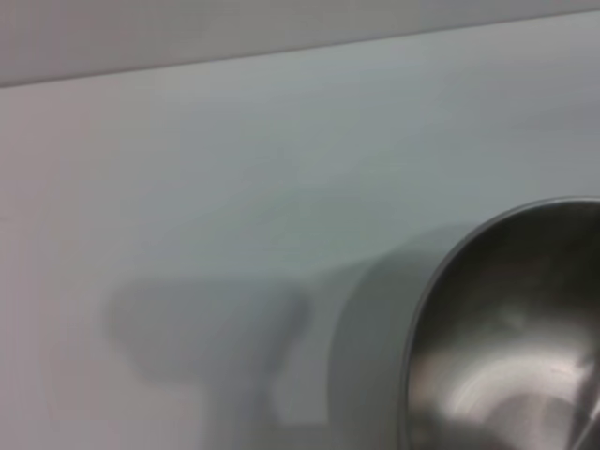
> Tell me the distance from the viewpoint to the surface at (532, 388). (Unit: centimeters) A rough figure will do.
31 cm.
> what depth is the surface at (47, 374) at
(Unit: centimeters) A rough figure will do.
29 cm.
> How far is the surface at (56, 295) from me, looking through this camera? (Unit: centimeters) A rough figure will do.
31 cm.
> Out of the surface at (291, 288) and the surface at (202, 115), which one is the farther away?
The surface at (202, 115).
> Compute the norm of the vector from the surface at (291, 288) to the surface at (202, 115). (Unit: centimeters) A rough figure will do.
13 cm.
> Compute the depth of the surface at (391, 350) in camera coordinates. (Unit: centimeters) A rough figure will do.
31 cm.
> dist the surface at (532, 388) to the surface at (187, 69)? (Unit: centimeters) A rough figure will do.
29 cm.
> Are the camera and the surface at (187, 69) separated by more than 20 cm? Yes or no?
Yes.
